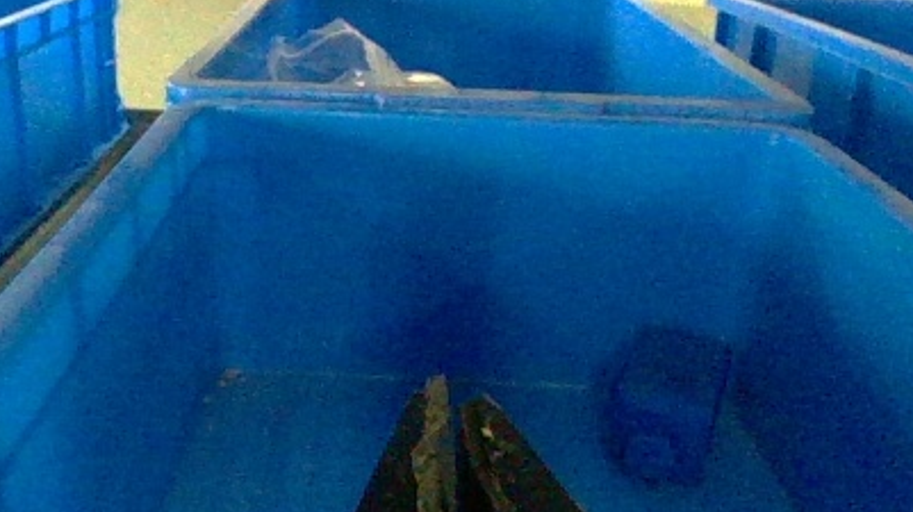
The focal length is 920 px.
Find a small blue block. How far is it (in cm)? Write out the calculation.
Position in the image: (665, 392)
Edges: (611, 392), (715, 418)
Size in pixels = √((715 - 611)² + (418 - 392)²) = 107 px
Real size ≈ 4.8 cm
Distance from the camera = focal length × real size / size in pixels = 920 × 4.8 / 107 = 41.3 cm
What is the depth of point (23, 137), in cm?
72.1
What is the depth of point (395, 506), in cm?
7.9
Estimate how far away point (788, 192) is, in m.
0.447
